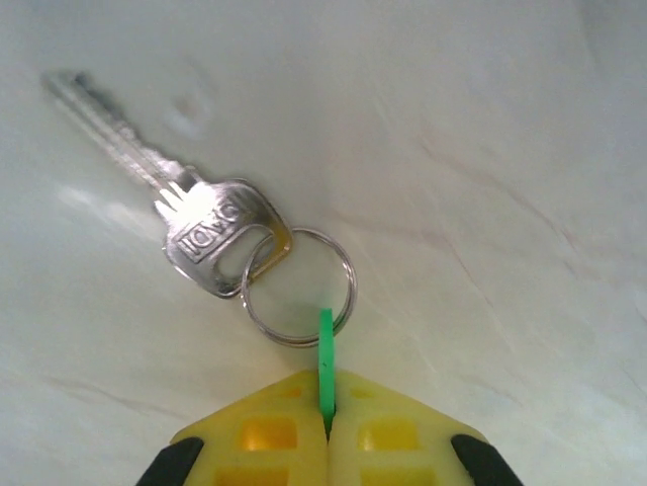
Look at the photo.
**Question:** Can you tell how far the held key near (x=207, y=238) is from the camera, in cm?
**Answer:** Somewhere near 8.1 cm.

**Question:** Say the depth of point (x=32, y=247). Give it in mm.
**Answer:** It's roughly 81 mm from the lens.

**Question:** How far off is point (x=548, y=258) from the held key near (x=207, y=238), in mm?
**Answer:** It's about 72 mm.

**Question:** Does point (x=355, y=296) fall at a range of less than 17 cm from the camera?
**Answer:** Yes.

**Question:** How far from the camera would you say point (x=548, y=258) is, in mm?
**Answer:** Maybe 85 mm.

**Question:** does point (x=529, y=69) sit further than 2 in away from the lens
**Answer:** Yes.

